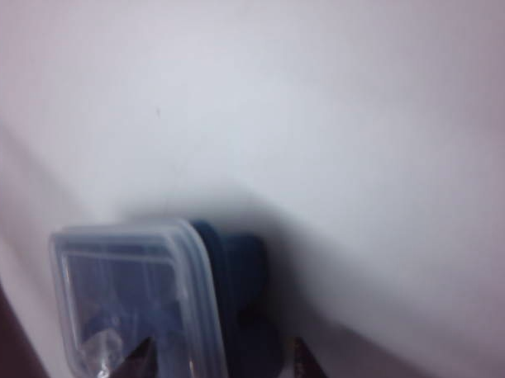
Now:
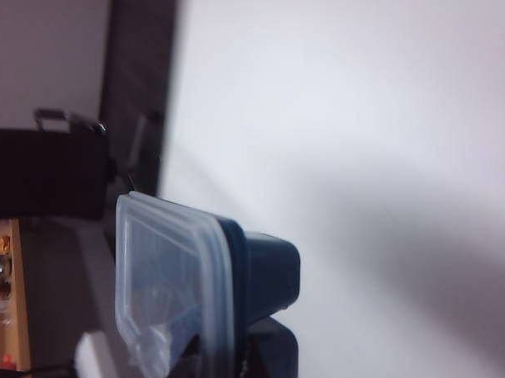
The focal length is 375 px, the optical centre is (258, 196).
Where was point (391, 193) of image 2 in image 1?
[161, 90]
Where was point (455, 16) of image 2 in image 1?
out of view
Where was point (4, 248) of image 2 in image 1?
out of view
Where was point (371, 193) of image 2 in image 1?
[145, 97]
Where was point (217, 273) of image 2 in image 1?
moved
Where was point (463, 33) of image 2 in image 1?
out of view
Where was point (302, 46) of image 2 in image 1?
out of view
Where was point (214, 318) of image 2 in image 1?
moved
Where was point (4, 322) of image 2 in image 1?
out of view
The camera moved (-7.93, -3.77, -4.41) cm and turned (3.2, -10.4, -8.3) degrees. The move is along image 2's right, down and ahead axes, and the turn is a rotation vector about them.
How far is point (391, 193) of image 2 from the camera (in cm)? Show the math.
Same point in image 1: (161, 90)
Lens distortion: small
With the camera's turn undone = (161, 90) rotated by (-3.2, 10.4, 8.3) degrees = (246, 107)
Parallax in x = 246 - 391 = -145 px
Pixels from centre = 246 - 258 = -12 px
Depth = (focal length * move right - pixels from centre * move ahead) / parallax = (375 * (-7.93) - (-12) * (-4.41)) / (-145) = (-2973.75 - 52.92) / (-145) = -3026.67 / (-145) = 20.9 cm
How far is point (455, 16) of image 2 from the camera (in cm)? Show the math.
Same point in image 1: out of view, so can't triangulate
Depth by eye: about 18.1 cm
